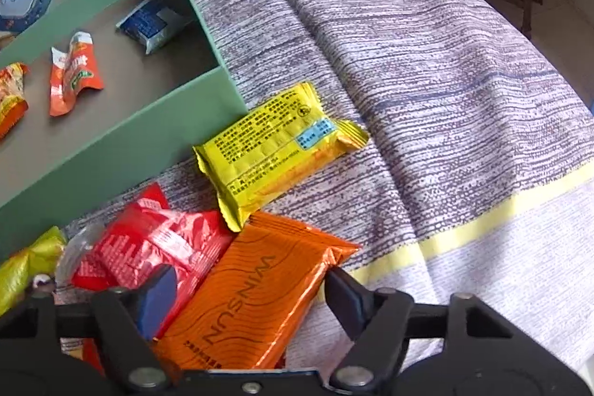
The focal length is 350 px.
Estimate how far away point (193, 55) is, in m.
0.273
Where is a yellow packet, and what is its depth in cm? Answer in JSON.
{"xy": [274, 150], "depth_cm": 19.5}
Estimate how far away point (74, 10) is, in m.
0.322
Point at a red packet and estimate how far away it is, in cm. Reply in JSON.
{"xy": [151, 254], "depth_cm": 17.7}
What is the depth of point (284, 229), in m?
0.160
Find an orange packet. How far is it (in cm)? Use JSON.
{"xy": [250, 302], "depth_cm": 13.7}
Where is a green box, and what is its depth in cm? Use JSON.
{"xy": [84, 155], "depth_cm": 19.6}
